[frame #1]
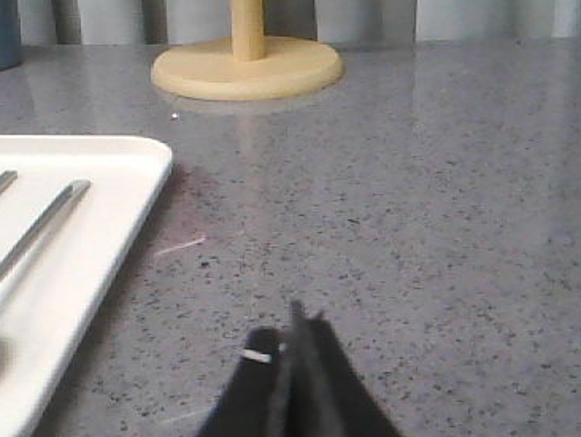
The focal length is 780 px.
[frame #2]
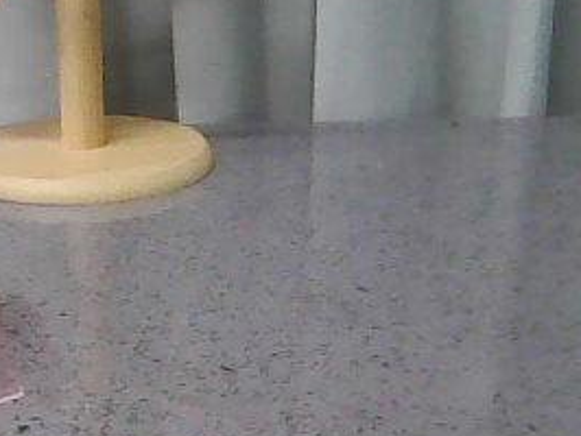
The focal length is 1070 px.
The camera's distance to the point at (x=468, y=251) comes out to 19.3 inches.
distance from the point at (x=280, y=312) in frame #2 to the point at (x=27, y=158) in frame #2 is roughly 8.9 inches
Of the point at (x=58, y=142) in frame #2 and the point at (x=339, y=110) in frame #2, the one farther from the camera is the point at (x=339, y=110) in frame #2.
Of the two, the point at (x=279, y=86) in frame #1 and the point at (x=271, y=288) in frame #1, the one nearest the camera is the point at (x=271, y=288) in frame #1.
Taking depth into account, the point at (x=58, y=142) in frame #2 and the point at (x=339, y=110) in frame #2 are 7.6 inches apart.
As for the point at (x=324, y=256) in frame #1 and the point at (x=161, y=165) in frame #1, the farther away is the point at (x=161, y=165) in frame #1.
